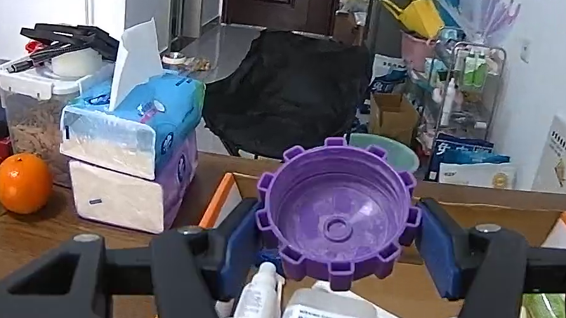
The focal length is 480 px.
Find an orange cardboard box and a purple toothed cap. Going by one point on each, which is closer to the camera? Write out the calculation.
Orange cardboard box: at (224, 183), depth ≈ 39.5 cm
Purple toothed cap: at (337, 218), depth ≈ 15.6 cm
Depths: 15.6 < 39.5
Closer: purple toothed cap
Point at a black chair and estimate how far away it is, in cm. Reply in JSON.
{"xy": [287, 94], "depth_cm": 173.9}
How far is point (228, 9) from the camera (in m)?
4.729
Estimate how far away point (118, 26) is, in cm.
256.4
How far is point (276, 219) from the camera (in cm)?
14.8
